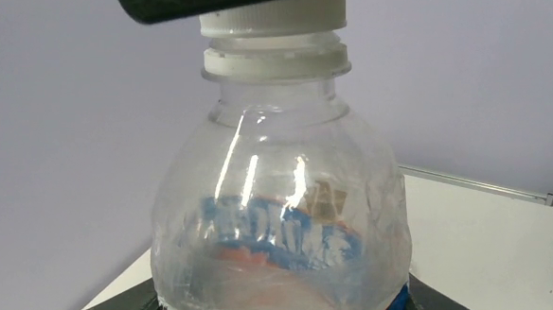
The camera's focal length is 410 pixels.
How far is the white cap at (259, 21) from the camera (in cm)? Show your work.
Actual size ≈ 2.9 cm
Edge pixels: (200, 31), (345, 8)
Size in pixels = sqrt((345 - 200)^2 + (31 - 8)^2) = 147 px
Depth = focal length * actual size / size in pixels = 410 * 2.9 / 147 = 8.1 cm
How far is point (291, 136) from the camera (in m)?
0.084
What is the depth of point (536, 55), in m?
0.666
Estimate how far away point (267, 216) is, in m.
0.081
